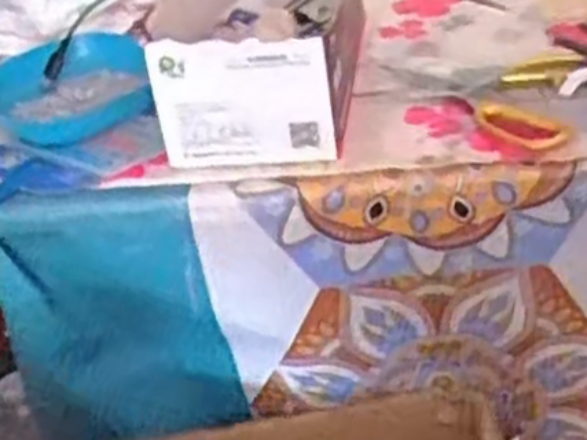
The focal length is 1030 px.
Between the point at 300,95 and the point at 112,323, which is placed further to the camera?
the point at 112,323

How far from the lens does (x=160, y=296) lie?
765mm

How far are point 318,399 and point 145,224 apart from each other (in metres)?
0.208

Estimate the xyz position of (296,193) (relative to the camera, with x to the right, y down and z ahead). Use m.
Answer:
(0.002, -0.018, 0.699)

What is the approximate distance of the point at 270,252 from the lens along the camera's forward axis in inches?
28.38

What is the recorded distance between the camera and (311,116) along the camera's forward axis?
2.297 feet

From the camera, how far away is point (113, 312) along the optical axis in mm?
783

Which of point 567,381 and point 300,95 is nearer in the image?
point 300,95

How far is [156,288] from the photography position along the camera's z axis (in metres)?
0.758

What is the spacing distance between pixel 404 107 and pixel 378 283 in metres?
0.133

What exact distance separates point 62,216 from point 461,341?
303 millimetres

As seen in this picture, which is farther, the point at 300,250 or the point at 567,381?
the point at 567,381

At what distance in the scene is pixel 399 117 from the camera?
2.465ft

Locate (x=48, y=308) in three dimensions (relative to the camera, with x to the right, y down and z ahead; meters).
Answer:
(-0.182, 0.066, 0.783)

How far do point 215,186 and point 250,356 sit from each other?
0.151 metres

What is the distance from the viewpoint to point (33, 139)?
0.766 m

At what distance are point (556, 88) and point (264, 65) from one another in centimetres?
22.1

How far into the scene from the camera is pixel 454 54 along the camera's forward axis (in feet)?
2.687

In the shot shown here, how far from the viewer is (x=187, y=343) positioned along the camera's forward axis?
806 mm

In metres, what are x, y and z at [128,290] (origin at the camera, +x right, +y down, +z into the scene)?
(-0.120, 0.052, 0.764)

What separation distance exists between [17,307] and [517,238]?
1.221 ft
